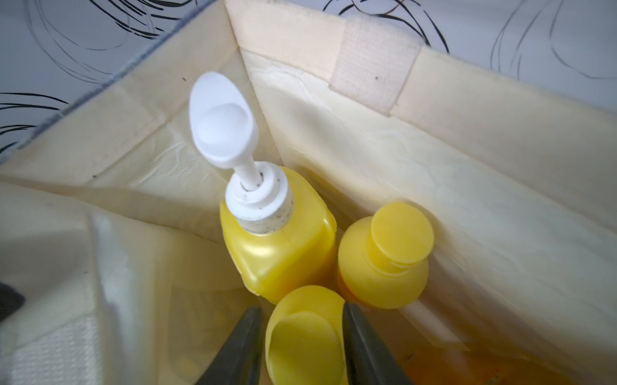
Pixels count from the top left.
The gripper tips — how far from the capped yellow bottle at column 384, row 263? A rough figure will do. Approx. 4cm
